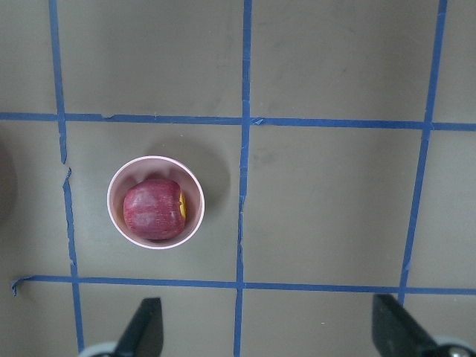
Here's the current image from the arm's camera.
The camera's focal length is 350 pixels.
[request] What's the distance from the claw tips to the bowl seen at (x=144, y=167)? (Unit: cm) Return JSON.
[reply] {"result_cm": 32.6}
[request] Does the end effector need a leftward or rightward shift to align with the apple? Return JSON.
[reply] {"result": "left"}
[request] How much higher or lower than the tool line is the apple, as seen by the wrist camera? (Unit: cm) Return JSON. Use signs: + is down.
[reply] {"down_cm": -0.4}
[request] Distance the end effector must still advance to draw level with the apple? (Unit: cm) Return JSON.
[reply] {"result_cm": 24.2}
